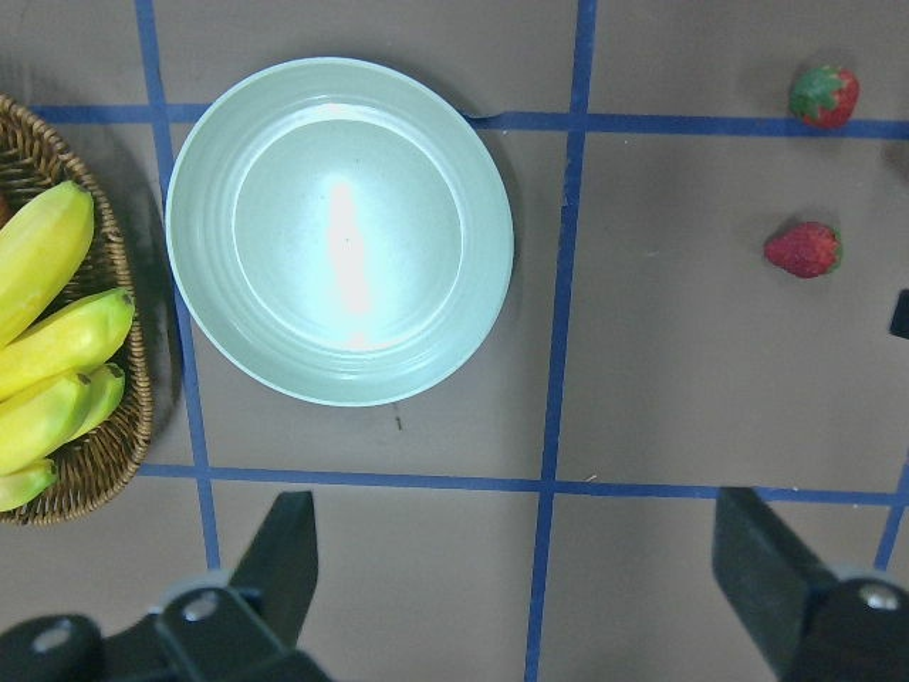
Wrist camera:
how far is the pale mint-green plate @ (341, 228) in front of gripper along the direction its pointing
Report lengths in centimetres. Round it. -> 24
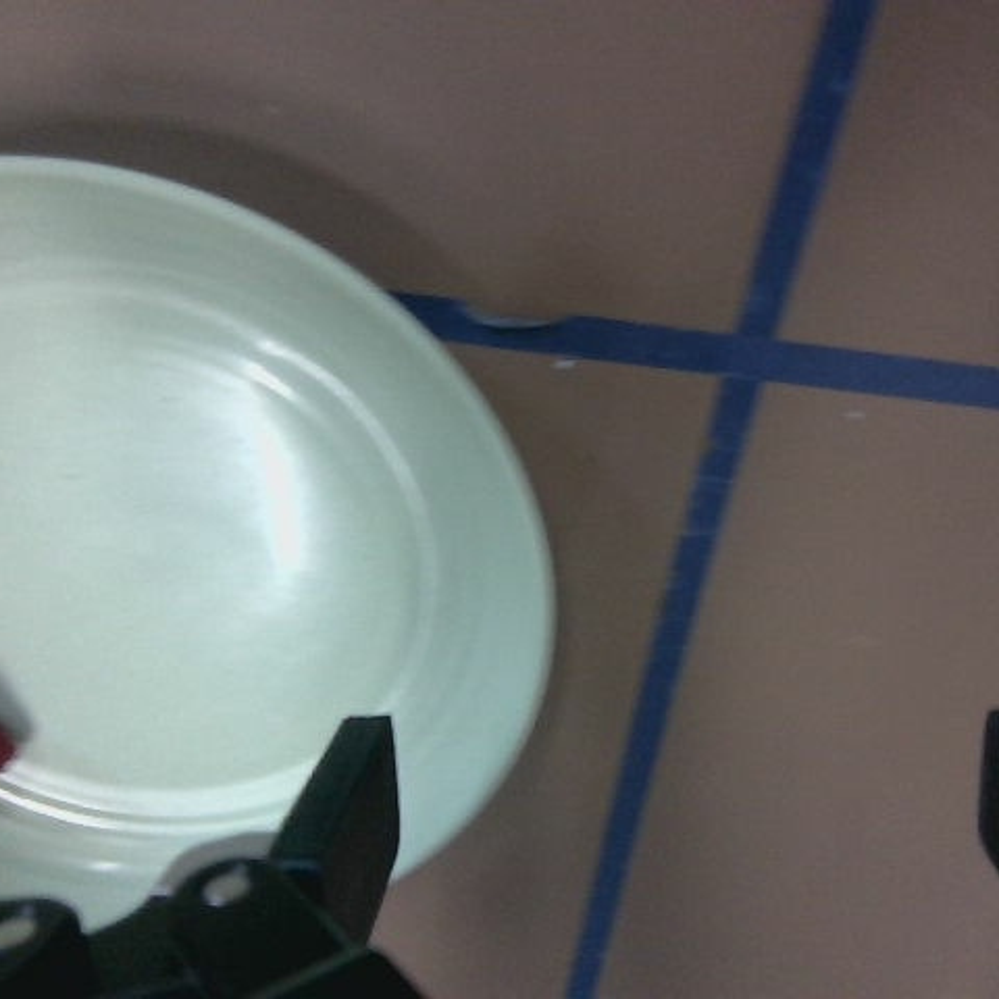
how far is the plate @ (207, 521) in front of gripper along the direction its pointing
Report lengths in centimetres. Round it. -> 6
